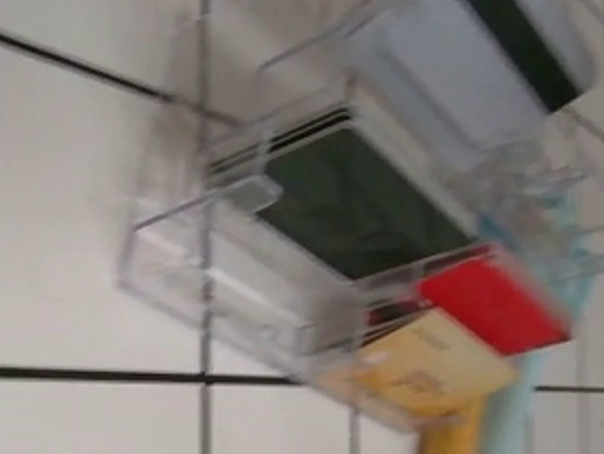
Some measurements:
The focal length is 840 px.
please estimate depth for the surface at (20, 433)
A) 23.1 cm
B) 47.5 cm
A) 23.1 cm
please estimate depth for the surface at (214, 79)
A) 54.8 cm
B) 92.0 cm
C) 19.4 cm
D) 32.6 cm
D) 32.6 cm
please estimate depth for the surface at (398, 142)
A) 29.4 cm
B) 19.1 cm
A) 29.4 cm
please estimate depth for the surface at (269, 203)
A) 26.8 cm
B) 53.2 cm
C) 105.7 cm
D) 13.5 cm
A) 26.8 cm
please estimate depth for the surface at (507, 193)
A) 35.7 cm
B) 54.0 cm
A) 35.7 cm
